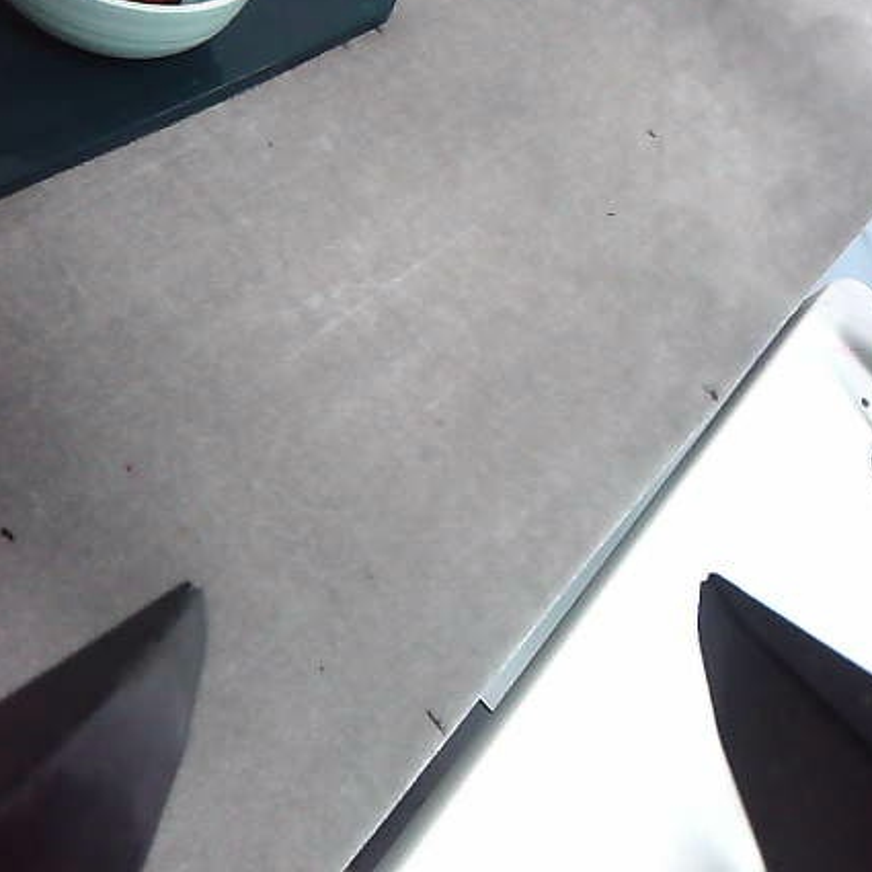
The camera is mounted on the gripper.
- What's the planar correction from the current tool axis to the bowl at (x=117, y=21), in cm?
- left: 12.6 cm / up: 7.4 cm
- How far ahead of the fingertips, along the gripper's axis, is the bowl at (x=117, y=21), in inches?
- 10.5 in
